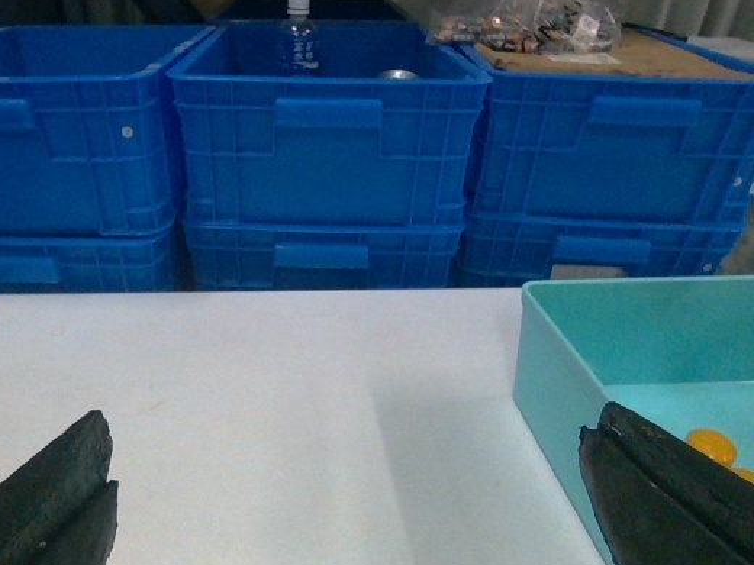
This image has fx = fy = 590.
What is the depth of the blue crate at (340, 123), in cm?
57.8
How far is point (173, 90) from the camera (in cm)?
58.4
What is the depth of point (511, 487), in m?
0.389
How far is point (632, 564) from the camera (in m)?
0.093
